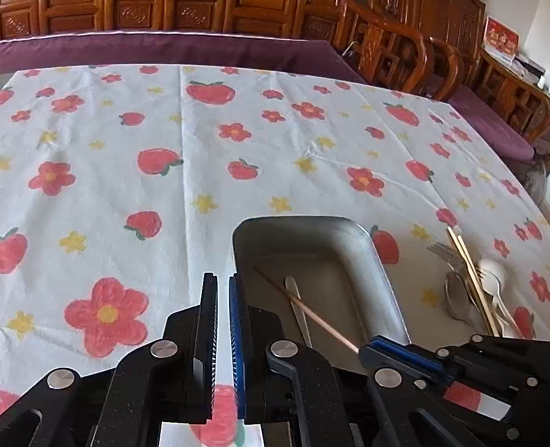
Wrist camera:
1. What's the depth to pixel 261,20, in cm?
Around 106.5cm
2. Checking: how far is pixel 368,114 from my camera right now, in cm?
Around 57.2cm
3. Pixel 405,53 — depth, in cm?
Around 82.4cm
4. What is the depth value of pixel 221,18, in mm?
Around 1027mm
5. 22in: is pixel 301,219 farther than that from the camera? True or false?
False
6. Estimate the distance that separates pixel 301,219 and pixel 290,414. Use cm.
Around 21.8cm
